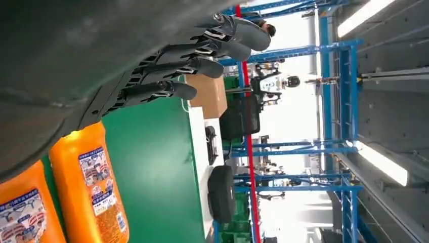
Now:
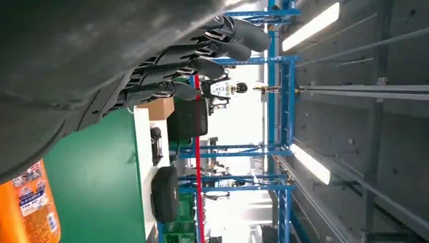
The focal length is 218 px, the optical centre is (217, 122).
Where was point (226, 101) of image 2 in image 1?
[277, 97]
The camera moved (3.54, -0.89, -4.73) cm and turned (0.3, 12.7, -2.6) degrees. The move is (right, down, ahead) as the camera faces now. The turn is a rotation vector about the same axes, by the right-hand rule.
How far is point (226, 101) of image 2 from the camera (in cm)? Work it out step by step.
In image 1: (277, 97)
Lens distortion: small
With the camera's turn undone = (277, 97) rotated by (-0.3, -12.7, 2.6) degrees = (228, 101)
Shift in x = 228 - 226 = 2 px, too small to triangulate
Estimated depth ≈ 341.8 cm
